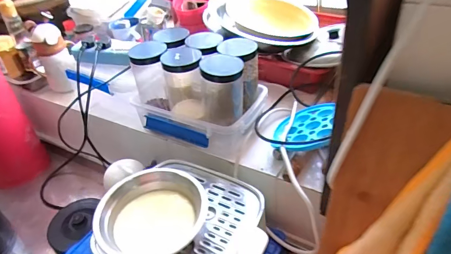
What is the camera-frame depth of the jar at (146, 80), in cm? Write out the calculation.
Opposite edges: (152, 40), (154, 106)
Actual size across the view ≈ 12.5 cm
Apparent size = √((154 − 152)² + (106 − 40)²) = 66 px
Focal length ≈ 350 px
Depth = focal length × actual size / apparent size = 350 × 12.5 / 66 = 66.3 cm
